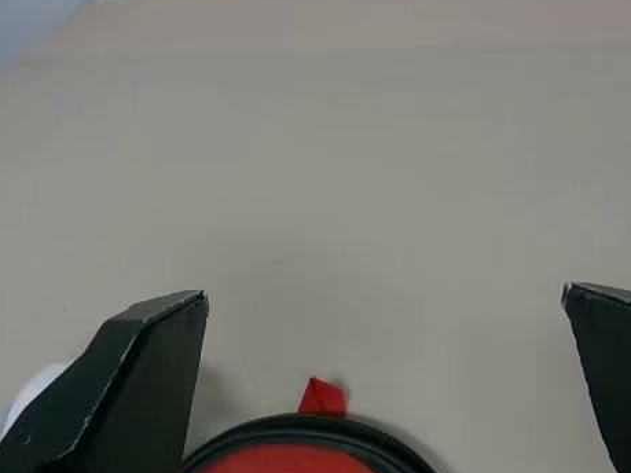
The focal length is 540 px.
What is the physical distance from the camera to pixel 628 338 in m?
0.081

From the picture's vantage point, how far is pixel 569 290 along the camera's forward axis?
0.332 ft

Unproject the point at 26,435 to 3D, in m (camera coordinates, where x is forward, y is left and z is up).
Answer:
(0.060, 0.032, -0.022)

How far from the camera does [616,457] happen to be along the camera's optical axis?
84 millimetres

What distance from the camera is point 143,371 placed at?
7.1 centimetres

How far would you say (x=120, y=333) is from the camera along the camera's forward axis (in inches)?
2.91

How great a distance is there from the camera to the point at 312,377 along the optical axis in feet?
0.934

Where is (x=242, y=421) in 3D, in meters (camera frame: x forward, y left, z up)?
(0.285, 0.038, -0.098)

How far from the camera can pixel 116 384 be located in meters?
0.065

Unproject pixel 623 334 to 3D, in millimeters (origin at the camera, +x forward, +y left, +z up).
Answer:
(83, -48, -15)

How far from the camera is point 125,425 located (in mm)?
66

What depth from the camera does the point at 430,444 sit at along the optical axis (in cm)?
25.0
